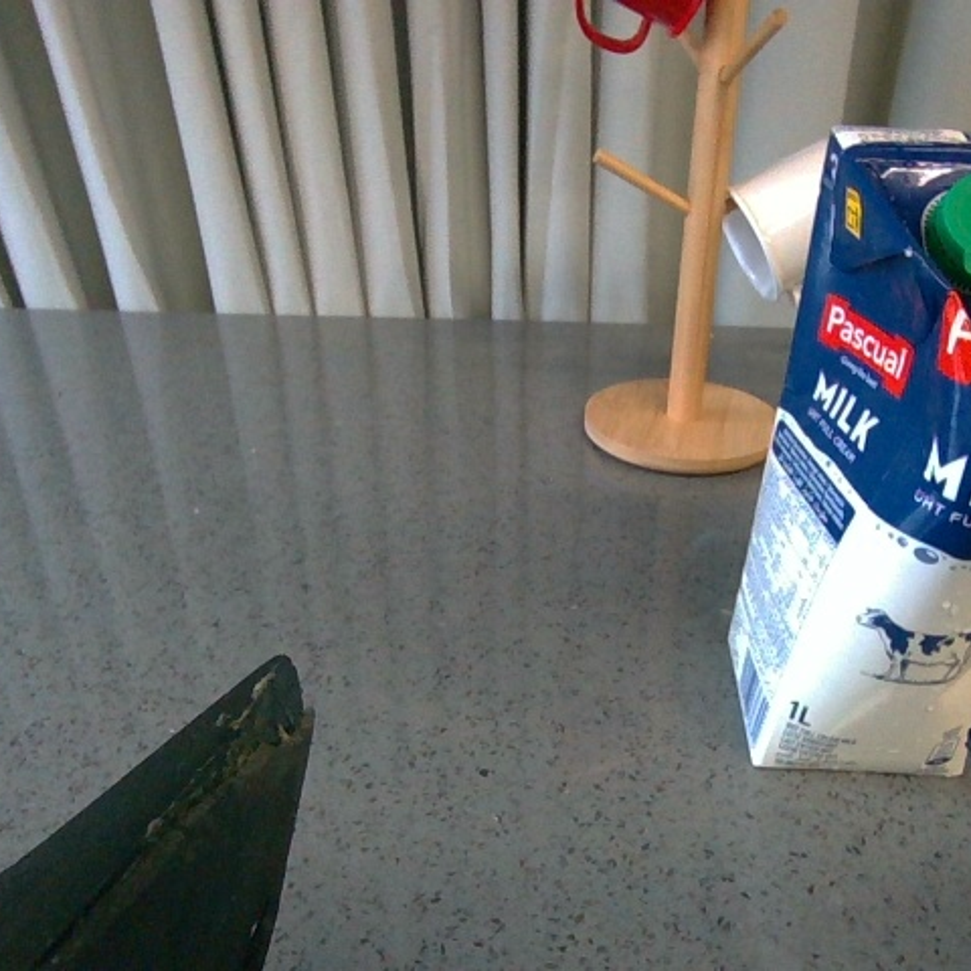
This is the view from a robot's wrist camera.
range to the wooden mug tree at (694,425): 50.0 centimetres
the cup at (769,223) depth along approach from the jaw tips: 36.4 centimetres
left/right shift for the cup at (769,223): 10.7 centimetres to the right
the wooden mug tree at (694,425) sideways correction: 8.0 centimetres to the right
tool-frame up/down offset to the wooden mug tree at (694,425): 14.2 centimetres down
